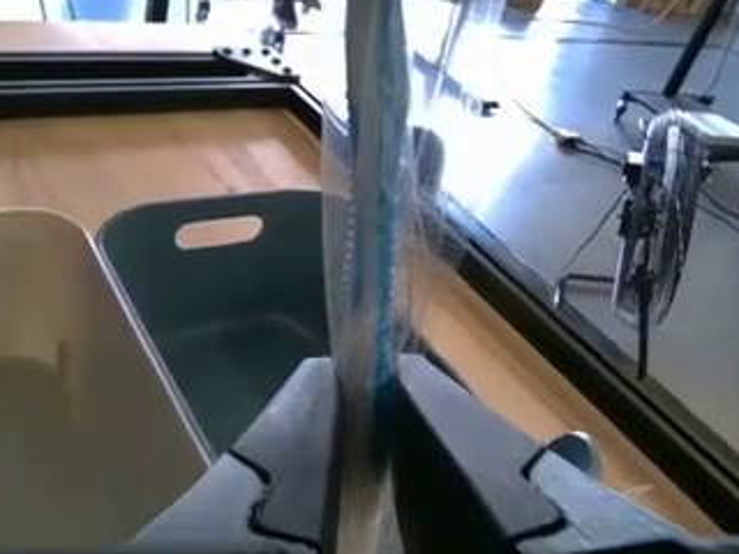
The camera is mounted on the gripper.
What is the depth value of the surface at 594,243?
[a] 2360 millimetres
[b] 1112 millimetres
a
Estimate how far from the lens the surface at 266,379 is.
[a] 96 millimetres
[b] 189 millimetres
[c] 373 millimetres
c
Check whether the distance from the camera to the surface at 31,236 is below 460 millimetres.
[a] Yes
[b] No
a
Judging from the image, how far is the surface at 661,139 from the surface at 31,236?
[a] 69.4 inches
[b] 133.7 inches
a
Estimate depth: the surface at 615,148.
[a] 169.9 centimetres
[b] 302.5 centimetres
b
